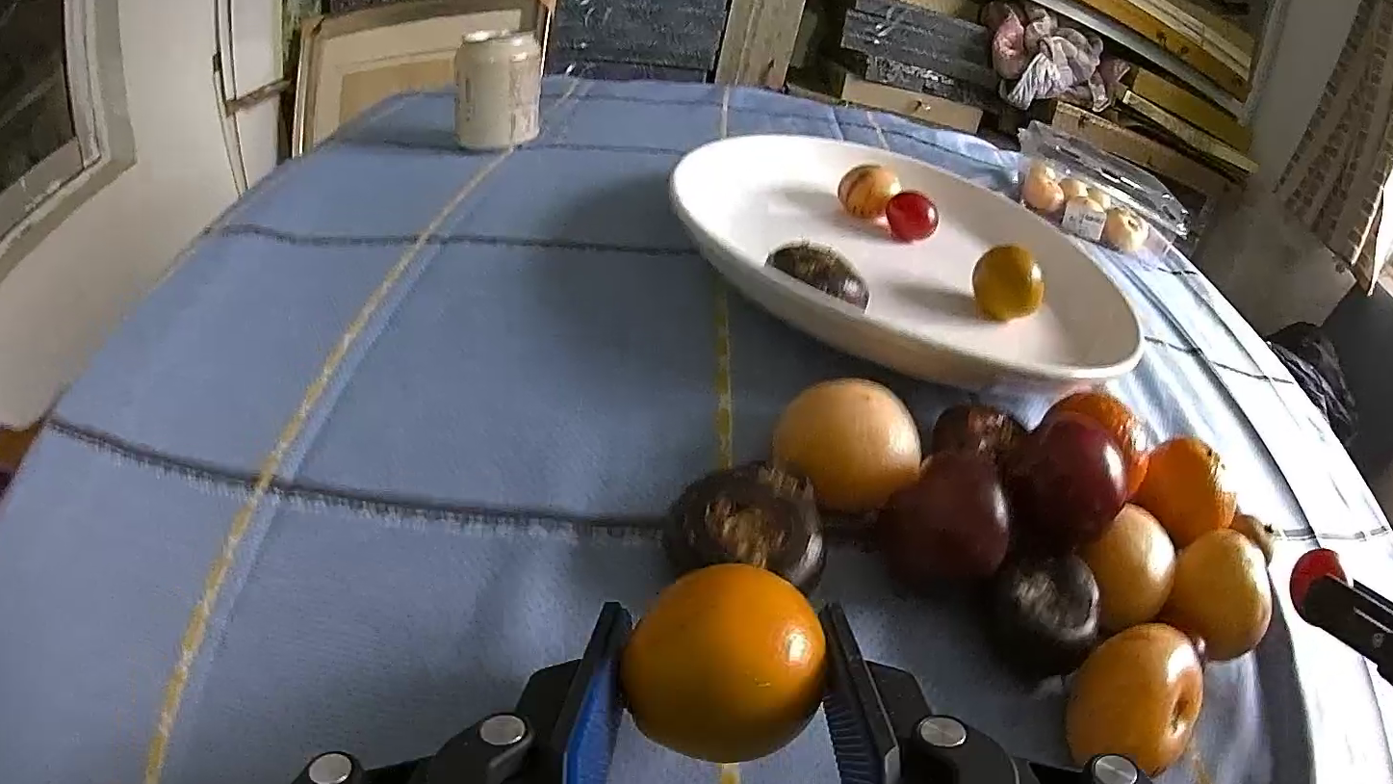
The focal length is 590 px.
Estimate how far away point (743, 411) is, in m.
0.207
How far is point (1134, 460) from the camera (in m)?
0.171
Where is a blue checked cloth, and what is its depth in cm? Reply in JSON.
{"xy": [361, 476], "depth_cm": 16.3}
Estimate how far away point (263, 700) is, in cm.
11.0
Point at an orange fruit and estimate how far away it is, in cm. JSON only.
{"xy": [724, 658], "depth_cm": 9.4}
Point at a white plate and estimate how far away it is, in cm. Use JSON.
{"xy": [751, 193], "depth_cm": 31.2}
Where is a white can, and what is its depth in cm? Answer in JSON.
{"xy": [494, 67], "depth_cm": 31.1}
